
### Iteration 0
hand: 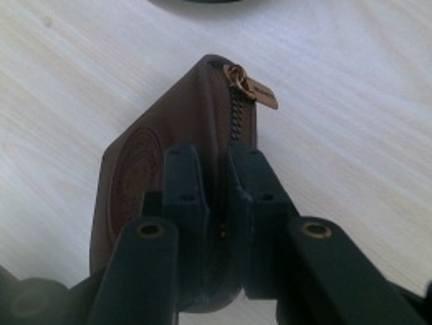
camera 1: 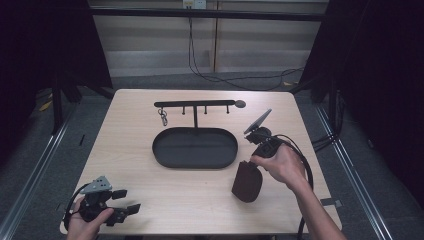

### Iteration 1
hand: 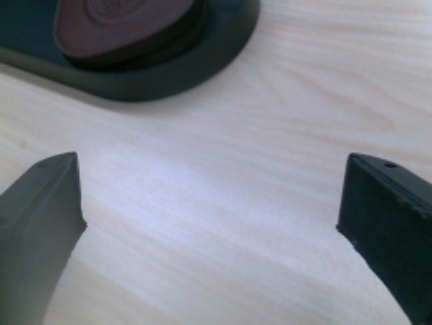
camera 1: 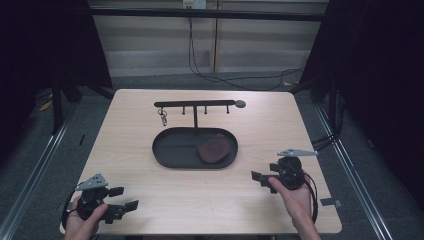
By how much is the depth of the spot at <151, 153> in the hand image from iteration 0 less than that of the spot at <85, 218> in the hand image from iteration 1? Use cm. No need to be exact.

3 cm.

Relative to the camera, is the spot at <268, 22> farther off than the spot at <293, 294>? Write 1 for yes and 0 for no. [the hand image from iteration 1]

1

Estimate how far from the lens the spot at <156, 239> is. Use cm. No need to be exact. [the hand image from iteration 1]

19 cm.

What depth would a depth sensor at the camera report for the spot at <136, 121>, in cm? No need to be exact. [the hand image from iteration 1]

22 cm.

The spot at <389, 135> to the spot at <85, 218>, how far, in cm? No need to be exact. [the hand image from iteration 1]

17 cm.

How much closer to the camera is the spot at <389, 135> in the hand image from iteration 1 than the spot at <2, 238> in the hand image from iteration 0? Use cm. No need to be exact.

4 cm.

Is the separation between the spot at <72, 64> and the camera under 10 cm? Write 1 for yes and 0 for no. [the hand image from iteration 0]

0

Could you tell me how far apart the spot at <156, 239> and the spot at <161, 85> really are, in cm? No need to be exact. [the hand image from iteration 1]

9 cm.

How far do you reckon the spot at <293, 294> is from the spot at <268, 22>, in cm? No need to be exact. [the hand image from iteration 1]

17 cm.

